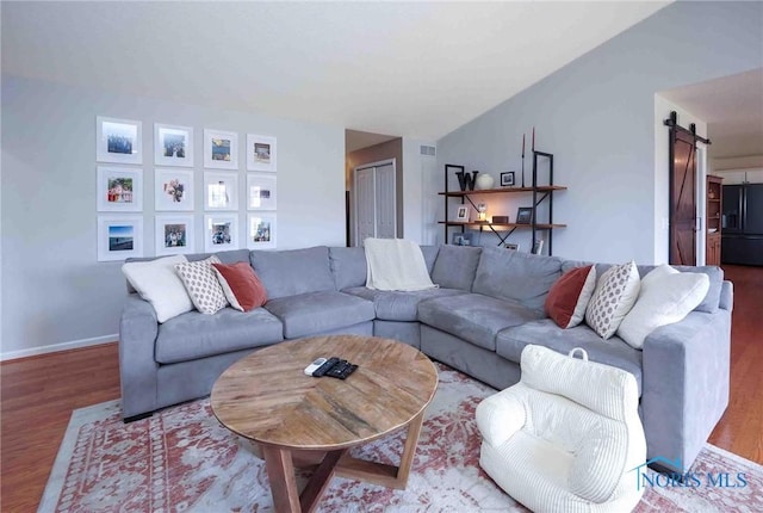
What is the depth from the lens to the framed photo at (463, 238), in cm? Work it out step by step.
Edge pixels: (451, 239), (472, 239)
True span parallel to the image plane ≈ 29.5 cm
Span in the image = 472 - 451 = 21 px
Focal length ≈ 380 px
Distance = focal length · true span / span in the image = 380 · 29.5 / 21 = 533.8 cm
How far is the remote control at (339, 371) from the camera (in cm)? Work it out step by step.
Edge pixels: (324, 375), (358, 366)
True span parallel to the image plane ≈ 15.3 cm
Span in the image = √((358 - 324)² + (375 - 366)²) = 35 px
Distance = focal length · true span / span in the image = 380 · 15.3 / 35 = 166.1 cm
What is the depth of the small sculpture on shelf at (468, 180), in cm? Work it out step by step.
Edge pixels: (455, 173), (478, 173)
True span parallel to the image plane ≈ 32.4 cm
Span in the image = 478 - 455 = 23 px
Distance = focal length · true span / span in the image = 380 · 32.4 / 23 = 535.3 cm
